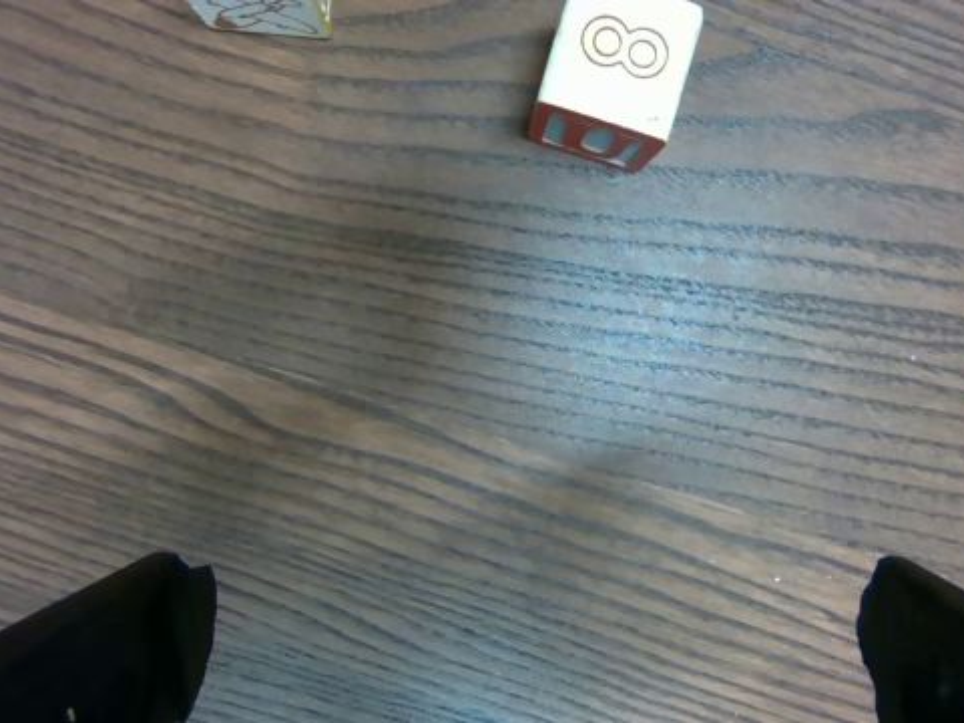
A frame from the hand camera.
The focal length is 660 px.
(1) Tell me how to nudge the arm so it's aiming right at the cube located at (623,47). I need it in centimetres. Answer in JSON. Count left and up as positive.
Solution: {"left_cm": -2, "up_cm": 7}
(2) How far does the TCP still need to travel forward to reach the level of the cube located at (623,47), in centimetres? Answer in JSON.
Solution: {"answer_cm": 8}
